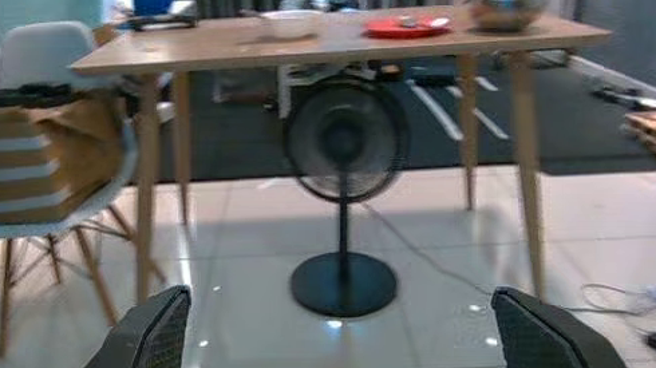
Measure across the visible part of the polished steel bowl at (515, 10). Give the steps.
Actual span ≈ 13.5 cm
Endpoints: (470, 10), (542, 10)
Apparent span = 542 - 470 = 72 px
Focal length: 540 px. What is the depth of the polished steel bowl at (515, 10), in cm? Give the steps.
Distance = focal length · actual span / apparent span = 540 · 13.5 / 72 = 101.2 cm
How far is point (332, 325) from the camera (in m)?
1.366
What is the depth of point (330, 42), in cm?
109.6
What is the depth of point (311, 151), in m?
1.326
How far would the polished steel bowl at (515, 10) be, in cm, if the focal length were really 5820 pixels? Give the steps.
Distance = focal length · actual span / apparent span = 5820 · 13.5 / 72 = 1091.2 cm
